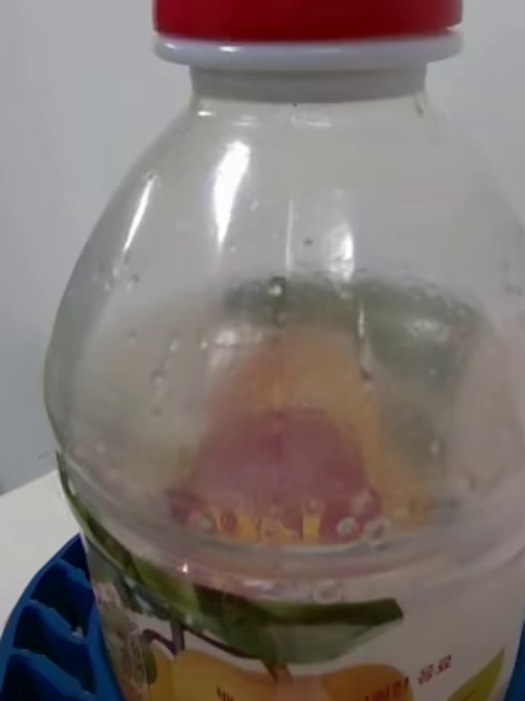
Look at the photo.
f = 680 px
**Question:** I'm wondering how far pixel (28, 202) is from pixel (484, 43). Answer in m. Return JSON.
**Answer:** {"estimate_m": 0.744}

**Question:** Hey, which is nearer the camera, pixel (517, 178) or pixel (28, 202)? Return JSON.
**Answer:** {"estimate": "pixel (517, 178)"}

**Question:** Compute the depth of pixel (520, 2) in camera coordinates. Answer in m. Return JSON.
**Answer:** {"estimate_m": 0.385}

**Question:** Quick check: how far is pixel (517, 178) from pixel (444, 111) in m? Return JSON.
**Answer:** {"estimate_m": 0.070}

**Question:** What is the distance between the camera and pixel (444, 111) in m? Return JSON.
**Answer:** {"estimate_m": 0.448}

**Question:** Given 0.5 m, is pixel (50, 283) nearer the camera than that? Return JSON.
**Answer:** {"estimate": false}

